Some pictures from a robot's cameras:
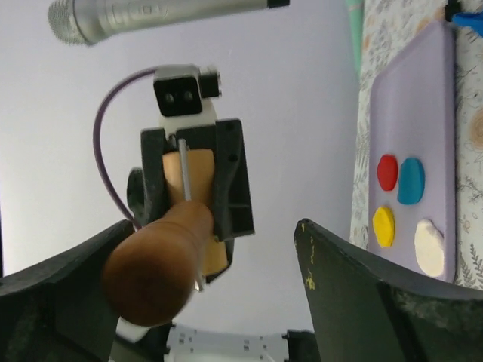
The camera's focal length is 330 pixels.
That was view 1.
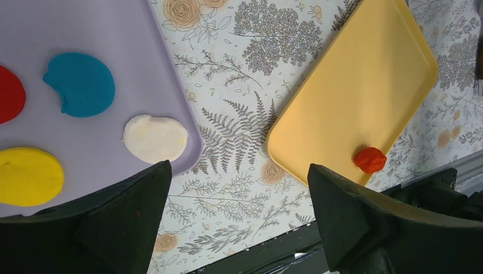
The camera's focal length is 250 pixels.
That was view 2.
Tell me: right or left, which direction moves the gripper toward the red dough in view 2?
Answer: left
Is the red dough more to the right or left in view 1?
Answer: right
